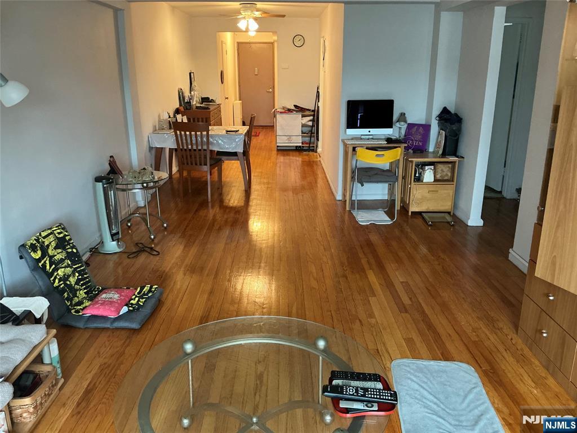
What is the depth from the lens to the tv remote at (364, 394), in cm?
146.8
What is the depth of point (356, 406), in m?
1.536
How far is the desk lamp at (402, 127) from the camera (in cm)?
515.9
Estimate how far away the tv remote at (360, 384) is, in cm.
163.6
